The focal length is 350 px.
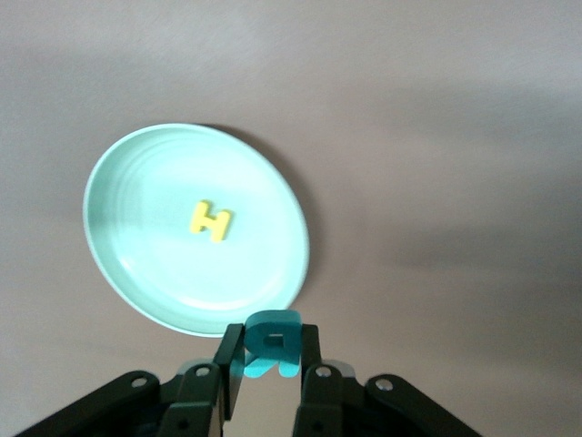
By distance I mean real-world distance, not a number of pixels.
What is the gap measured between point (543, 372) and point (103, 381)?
48.1 cm

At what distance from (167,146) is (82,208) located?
0.397ft

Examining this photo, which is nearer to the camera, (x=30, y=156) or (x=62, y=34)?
(x=62, y=34)

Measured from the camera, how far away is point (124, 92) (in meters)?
0.287

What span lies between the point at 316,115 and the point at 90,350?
1.221 ft

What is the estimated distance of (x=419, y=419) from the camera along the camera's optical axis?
9.4 cm

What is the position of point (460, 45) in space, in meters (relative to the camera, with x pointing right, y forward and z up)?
(0.114, 0.239, 0.121)

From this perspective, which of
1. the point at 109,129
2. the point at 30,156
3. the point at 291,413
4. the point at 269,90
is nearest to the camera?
the point at 269,90

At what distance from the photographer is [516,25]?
23.0 cm

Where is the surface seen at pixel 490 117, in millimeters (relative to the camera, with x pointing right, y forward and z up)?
(143, 253, 76)

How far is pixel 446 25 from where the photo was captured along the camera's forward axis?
0.775ft

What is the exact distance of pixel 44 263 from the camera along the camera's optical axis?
36.9cm

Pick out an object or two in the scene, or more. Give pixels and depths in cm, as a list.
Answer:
- mint plate (128,274): 33.8 cm
- teal letter (271,341): 14.6 cm

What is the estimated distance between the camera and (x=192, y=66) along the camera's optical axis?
27.1 centimetres

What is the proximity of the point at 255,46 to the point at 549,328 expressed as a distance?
343mm

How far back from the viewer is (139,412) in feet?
0.339

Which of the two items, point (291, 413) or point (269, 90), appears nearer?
point (269, 90)

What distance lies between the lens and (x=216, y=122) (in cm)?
28.5
